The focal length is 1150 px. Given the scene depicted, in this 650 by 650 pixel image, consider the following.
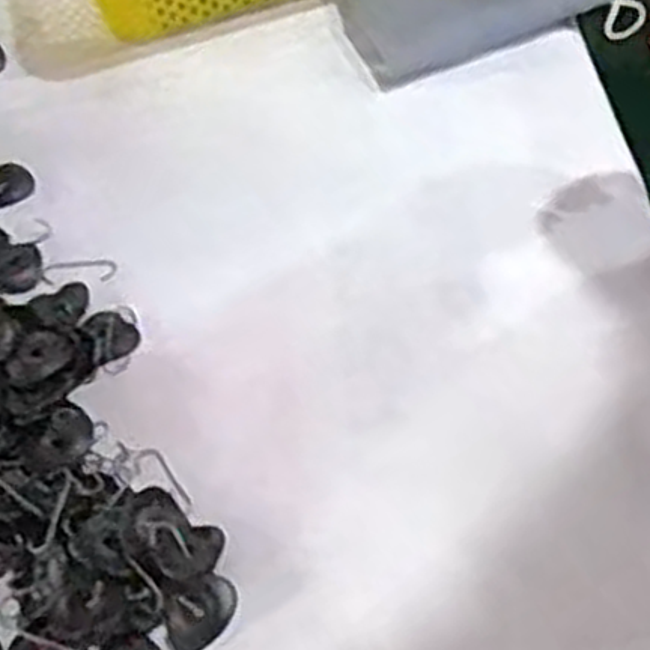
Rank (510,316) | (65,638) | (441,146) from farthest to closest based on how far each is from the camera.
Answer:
(441,146) > (510,316) > (65,638)

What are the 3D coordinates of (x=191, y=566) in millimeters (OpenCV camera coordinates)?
(-63, 114, 561)

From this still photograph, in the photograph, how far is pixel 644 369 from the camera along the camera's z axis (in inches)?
23.67

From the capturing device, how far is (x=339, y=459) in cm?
59.2

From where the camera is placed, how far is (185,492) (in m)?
0.593

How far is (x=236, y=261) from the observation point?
68.4 cm

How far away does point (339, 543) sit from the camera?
56.3 cm

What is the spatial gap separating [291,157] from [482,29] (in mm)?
159

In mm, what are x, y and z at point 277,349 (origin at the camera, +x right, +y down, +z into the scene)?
(-26, 13, 638)

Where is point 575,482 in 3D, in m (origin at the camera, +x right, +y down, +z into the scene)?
(0.125, 0.078, 0.570)

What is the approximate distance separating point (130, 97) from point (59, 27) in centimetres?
9.1

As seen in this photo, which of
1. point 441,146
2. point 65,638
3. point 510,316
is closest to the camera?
point 65,638

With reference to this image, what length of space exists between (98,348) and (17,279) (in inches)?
3.14

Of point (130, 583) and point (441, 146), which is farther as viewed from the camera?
point (441, 146)

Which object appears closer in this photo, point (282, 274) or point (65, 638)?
point (65, 638)

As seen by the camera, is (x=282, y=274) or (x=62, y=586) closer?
(x=62, y=586)

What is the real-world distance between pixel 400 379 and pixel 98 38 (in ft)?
1.201

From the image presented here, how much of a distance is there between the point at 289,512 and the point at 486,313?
0.518 feet

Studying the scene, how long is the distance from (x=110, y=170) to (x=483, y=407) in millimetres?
298

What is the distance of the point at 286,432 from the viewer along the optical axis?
1.982ft

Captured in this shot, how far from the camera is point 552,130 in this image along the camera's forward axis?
705 mm

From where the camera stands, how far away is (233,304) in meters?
0.662

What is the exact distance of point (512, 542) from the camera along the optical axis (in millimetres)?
555
